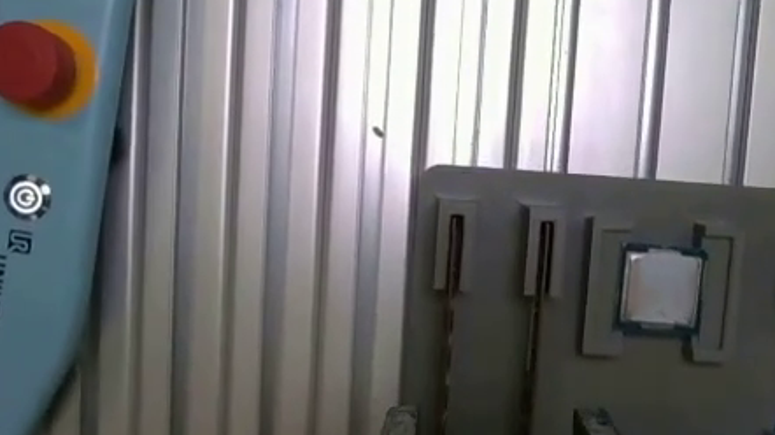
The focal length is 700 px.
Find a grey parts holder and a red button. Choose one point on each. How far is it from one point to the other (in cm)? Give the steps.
Grey parts holder: at (512, 344), depth: about 29.8 cm
Red button: at (27, 62), depth: about 24.0 cm
Difference across the image: about 20.5 cm
Depth difference = 29.8 - 24.0 = 5.8 cm
Distance = sqrt(difference across the image^2 + depth difference^2) = sqrt(20.5^2 + 5.8^2) = 21.3 cm
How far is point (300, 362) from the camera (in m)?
0.305
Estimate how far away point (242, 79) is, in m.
0.295
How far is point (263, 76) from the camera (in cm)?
29.5
